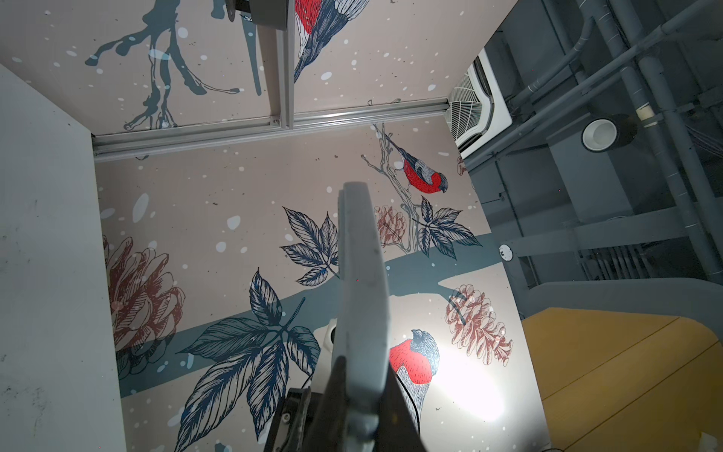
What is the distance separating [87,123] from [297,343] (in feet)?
2.069

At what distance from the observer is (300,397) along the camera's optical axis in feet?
0.729

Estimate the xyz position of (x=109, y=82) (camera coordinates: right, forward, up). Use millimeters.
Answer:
(-462, 467, 239)

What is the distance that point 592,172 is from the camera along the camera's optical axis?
5.620ft

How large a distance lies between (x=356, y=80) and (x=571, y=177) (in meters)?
1.944

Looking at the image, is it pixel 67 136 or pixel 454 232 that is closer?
pixel 67 136

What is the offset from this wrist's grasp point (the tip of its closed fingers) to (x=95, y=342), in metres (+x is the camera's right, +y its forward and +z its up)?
(-0.450, 0.336, -0.143)

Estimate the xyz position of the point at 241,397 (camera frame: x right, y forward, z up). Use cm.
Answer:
(-25.9, 55.4, -36.1)

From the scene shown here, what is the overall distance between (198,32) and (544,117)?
83.95 inches

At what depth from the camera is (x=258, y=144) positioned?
0.689 meters

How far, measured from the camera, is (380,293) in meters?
0.072

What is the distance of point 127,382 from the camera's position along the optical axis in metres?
0.519

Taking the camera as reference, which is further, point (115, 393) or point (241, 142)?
point (241, 142)

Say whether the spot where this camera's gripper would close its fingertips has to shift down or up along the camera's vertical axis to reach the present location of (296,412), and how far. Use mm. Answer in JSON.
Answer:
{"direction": "down", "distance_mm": 108}

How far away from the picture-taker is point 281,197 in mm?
666

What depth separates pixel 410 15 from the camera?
1.742ft

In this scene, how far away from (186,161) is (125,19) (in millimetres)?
300

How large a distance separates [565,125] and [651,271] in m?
1.015

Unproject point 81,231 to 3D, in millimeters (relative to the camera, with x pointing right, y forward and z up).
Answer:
(-496, 451, -17)

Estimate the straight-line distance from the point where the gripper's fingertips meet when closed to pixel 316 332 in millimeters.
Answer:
564

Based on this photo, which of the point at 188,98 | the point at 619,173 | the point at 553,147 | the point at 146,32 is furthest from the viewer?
the point at 553,147

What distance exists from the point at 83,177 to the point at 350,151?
1.886 ft

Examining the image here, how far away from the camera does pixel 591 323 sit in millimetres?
1410

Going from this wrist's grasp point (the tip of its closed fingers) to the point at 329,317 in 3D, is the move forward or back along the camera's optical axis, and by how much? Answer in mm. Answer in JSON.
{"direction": "forward", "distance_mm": 530}

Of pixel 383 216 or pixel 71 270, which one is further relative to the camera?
pixel 383 216

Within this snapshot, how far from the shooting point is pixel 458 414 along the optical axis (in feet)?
2.174

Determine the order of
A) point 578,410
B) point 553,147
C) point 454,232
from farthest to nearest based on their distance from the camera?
point 553,147, point 578,410, point 454,232
